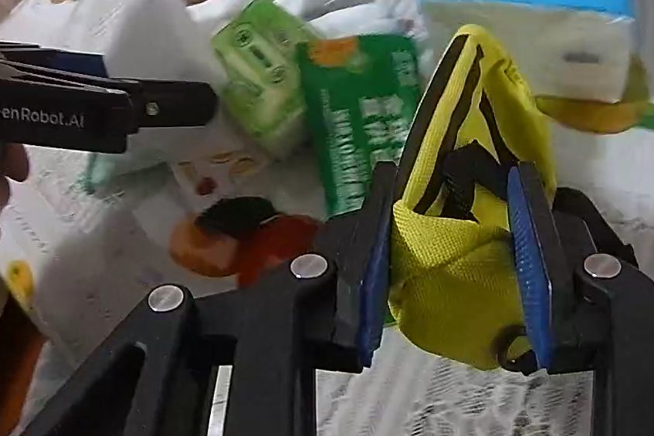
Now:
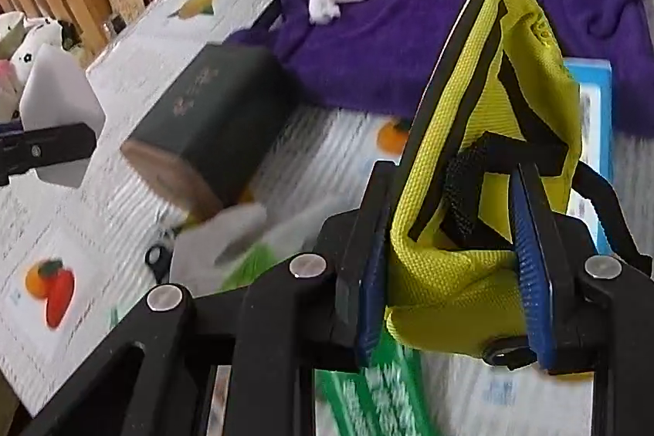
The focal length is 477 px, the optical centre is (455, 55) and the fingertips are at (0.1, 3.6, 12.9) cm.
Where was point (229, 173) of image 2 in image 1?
out of view
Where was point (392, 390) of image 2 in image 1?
[389, 120]
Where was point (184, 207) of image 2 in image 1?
out of view
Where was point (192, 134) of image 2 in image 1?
out of view
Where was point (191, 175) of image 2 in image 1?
out of view
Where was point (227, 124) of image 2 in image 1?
out of view
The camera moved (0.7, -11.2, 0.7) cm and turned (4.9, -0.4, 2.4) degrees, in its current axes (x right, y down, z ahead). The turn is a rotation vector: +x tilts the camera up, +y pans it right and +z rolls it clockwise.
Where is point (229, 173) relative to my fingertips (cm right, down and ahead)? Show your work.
In image 1: out of view, so can't triangulate
Depth by eye ≈ 29.4 cm
Right of the camera ≈ -15.5 cm
Down from the camera ≈ 8.1 cm
Offset = (right, down, depth) − fingertips = (-15.5, 8.1, 29.4) − (0.1, 3.6, 12.9) = (-15.6, 4.5, 16.5) cm
If I closed now, would that point be between the fingertips? no
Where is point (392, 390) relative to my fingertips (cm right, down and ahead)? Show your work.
In image 1: (389, 120)
Lens distortion: too large to triangulate
Depth by eye ≈ 18.3 cm
Right of the camera ≈ -3.0 cm
Down from the camera ≈ 15.8 cm
Offset = (right, down, depth) − fingertips = (-3.0, 15.8, 18.3) − (0.1, 3.6, 12.9) = (-3.1, 12.2, 5.4) cm
If I closed now, would that point be between the fingertips? no
